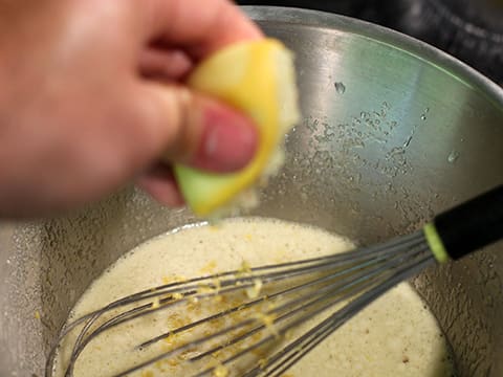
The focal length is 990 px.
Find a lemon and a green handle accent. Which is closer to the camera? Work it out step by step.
Lemon: at (260, 102), depth ≈ 36.3 cm
Green handle accent: at (435, 243), depth ≈ 43.8 cm
Comparison: 36.3 < 43.8
Closer to the camera: lemon
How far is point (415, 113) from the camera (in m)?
0.557
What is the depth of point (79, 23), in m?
0.323
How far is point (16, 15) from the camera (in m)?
0.329
